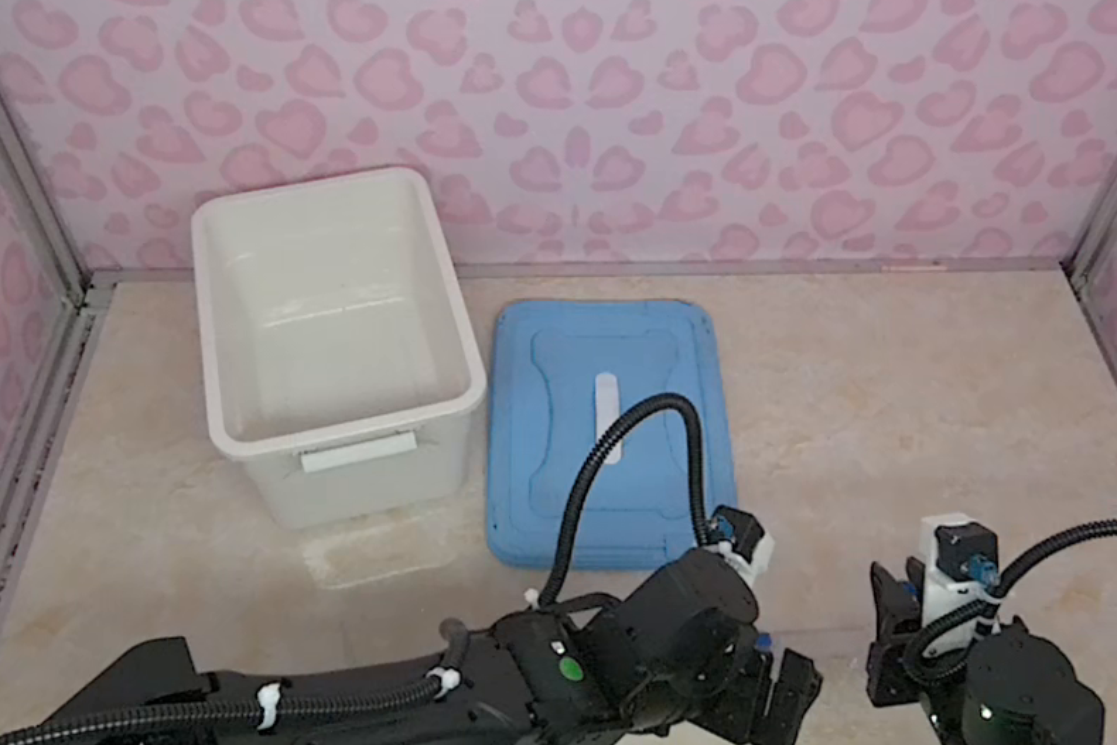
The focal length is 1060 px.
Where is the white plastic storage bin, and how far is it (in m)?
(338, 355), 1.154 m
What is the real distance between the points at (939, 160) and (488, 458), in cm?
59.3
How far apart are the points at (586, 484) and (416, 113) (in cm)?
60.7
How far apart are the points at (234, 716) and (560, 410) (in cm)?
65.4
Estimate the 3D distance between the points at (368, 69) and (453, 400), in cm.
37.9
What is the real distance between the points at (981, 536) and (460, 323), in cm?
47.2
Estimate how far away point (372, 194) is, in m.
1.091
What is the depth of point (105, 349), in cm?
118.8
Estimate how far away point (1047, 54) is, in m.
1.059
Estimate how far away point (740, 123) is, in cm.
112.0
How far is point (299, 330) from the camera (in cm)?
116.2
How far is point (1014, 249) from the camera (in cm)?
125.1
